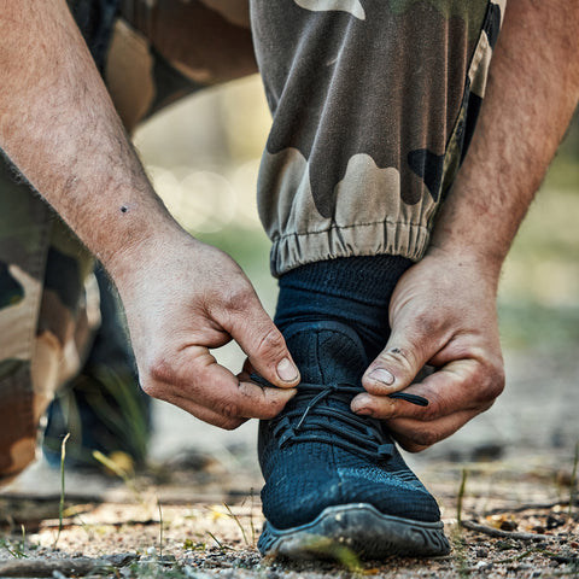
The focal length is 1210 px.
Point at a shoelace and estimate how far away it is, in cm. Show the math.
Location: (333, 420)
Endpoints: (251, 379), (426, 404)
Apparent size = sqrt((426 - 251)^2 + (404 - 379)^2) = 177 px
True size: about 10.7 cm
Distance = focal length * true size / apparent size = 1210 * 10.7 / 177 = 73.1 cm
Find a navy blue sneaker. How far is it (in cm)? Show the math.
Location: (338, 463)
Endpoints: (294, 323), (367, 557)
Apparent size = sqrt((367 - 294)^2 + (557 - 323)^2) = 245 px
True size: about 14.1 cm
Distance = focal length * true size / apparent size = 1210 * 14.1 / 245 = 69.6 cm
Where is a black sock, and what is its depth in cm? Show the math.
Location: (343, 296)
Endpoints: (278, 298), (391, 293)
Apparent size = sqrt((391 - 278)^2 + (298 - 293)^2) = 113 px
True size: about 7.3 cm
Distance = focal length * true size / apparent size = 1210 * 7.3 / 113 = 78.2 cm
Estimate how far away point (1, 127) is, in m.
0.743
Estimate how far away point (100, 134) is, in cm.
74.4
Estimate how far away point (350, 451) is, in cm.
71.8
